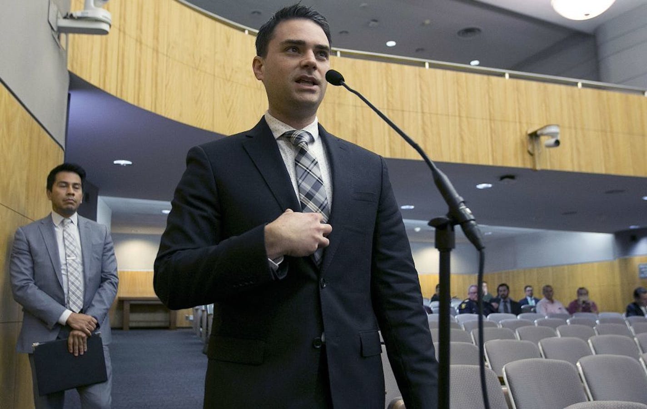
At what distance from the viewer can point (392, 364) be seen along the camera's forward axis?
1.37m

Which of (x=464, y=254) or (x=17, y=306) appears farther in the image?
(x=464, y=254)

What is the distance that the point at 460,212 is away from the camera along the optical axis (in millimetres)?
952

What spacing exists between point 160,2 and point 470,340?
463 cm

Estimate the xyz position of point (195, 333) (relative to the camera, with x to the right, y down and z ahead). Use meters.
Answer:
(-2.96, 3.00, 14.04)

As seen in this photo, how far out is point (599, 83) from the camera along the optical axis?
31.2 feet

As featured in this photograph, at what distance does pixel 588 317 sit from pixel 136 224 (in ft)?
39.0

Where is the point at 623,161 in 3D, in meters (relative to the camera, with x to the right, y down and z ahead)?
(4.59, -0.66, 9.26)

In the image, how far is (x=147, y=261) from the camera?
58.1 feet

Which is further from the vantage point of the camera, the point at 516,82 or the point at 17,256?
the point at 516,82

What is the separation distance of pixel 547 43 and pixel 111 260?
39.1 ft

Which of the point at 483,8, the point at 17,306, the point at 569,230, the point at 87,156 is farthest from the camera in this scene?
the point at 569,230

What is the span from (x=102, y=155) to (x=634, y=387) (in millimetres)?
6709

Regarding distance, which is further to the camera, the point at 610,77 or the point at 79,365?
the point at 610,77

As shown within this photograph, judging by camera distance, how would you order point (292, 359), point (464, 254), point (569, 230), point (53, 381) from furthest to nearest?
point (464, 254)
point (569, 230)
point (53, 381)
point (292, 359)

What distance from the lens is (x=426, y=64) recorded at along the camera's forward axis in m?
8.82

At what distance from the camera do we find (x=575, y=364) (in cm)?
427

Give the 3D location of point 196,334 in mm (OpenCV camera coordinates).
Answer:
(-2854, 2931, 13664)

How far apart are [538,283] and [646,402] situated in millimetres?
15557

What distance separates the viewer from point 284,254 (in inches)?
46.7

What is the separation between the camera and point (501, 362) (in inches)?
150

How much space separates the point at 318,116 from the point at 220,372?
6.94m

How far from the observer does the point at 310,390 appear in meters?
1.21
